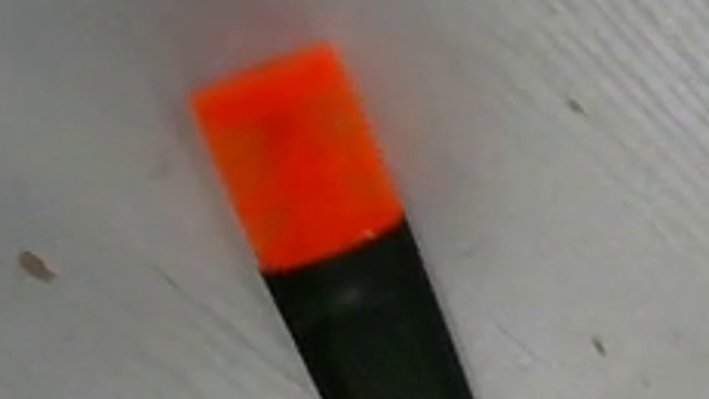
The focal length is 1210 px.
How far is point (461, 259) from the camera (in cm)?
22.7
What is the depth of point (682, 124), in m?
0.223
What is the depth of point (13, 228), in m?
0.214
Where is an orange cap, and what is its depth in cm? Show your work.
Location: (290, 136)
Edges: (261, 66), (334, 252)
Size in the image = sqrt((334 - 261)^2 + (252 - 66)^2) = 200 px
Real size: about 3.4 cm
Depth = focal length * real size / size in the image = 1210 * 3.4 / 200 = 20.6 cm
